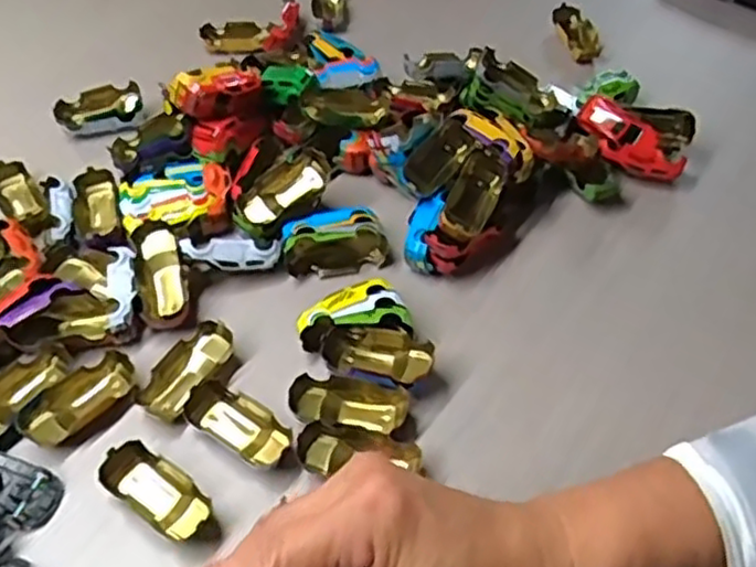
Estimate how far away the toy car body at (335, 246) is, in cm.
49.0
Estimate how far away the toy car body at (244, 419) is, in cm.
40.7
